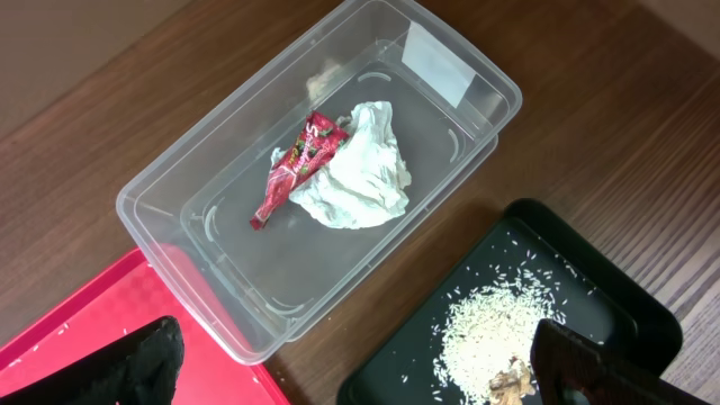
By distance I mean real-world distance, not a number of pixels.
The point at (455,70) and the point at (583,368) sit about 12.8 inches from each other.
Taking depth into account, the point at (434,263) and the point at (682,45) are 15.9 inches apart.
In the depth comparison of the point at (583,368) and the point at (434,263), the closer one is the point at (583,368).
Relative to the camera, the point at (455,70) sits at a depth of 13.9 inches.
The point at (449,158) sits 16.0 inches from the camera.
